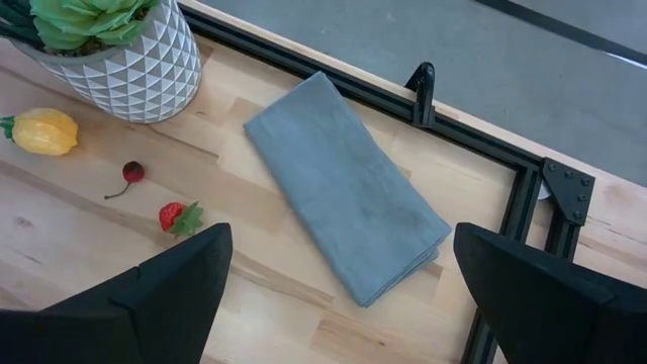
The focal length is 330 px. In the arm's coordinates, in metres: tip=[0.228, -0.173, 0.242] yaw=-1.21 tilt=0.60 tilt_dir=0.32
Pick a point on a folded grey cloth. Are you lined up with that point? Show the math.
Folded grey cloth: pixel (344, 203)
Spot straight below the gripper: (327, 253)
Gap right in the image: about 0.018 m
Gap up in the image: about 0.054 m
Image right, in the arm's axes = (cos(yaw), sin(yaw)) = (cos(-1.21), sin(-1.21)) = (0.353, -0.936)
Image up, in the arm's axes = (-sin(yaw), cos(yaw)) = (0.936, 0.353)
Move = gap right * image right + gap up * image up = 0.018 * (0.353, -0.936) + 0.054 * (0.936, 0.353) = (0.057, 0.002) m
New position = tip + move = (0.228, -0.173) + (0.057, 0.002) = (0.285, -0.171) m
Length of the move = sqrt(0.057^2 + 0.002^2) = 0.057 m
Lined up (within 0.02 m)? 0.057 >= 0.02, so no
